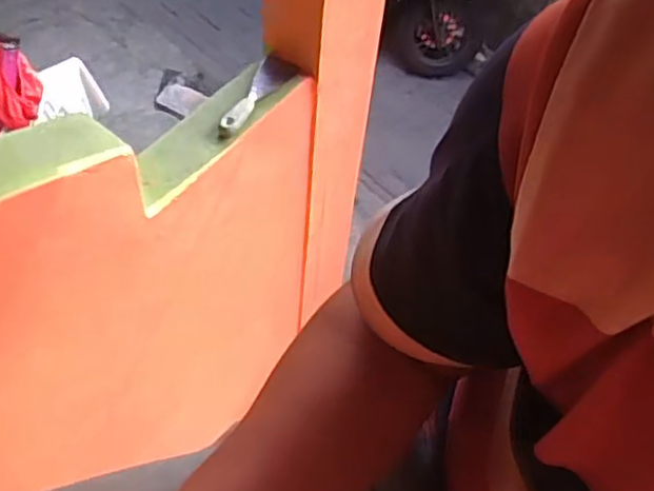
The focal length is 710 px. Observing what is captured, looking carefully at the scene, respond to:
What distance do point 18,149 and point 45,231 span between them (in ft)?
0.332

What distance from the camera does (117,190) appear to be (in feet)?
2.872

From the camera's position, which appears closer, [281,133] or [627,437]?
[627,437]

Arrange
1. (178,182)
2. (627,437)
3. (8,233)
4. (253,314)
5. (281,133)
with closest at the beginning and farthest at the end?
(627,437) < (8,233) < (178,182) < (281,133) < (253,314)

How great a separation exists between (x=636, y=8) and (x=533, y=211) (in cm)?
6.0

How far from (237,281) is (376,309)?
92.3 centimetres

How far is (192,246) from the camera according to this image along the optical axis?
108.0 centimetres

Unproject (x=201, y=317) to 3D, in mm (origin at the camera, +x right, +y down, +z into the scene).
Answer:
(-216, 124, 1212)

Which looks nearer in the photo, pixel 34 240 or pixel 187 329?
pixel 34 240

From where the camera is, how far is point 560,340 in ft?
0.745

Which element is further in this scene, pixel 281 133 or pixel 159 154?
pixel 281 133

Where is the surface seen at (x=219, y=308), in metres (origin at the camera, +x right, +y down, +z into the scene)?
(-0.189, 0.110, 1.233)

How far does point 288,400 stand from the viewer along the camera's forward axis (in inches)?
14.46

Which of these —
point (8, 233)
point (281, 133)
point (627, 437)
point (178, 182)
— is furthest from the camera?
point (281, 133)

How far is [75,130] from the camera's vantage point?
32.91 inches

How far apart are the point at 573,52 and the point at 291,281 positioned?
114.2 cm

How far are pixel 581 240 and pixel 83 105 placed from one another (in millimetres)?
2006

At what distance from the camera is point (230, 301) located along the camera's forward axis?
1240 mm

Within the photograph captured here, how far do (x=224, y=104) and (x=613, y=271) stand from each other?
0.935 m

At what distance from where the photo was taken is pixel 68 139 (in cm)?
82.2

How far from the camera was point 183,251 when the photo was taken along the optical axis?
1073 mm

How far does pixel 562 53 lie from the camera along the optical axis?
204 millimetres

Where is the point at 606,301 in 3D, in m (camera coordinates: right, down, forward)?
(0.081, 0.016, 0.207)
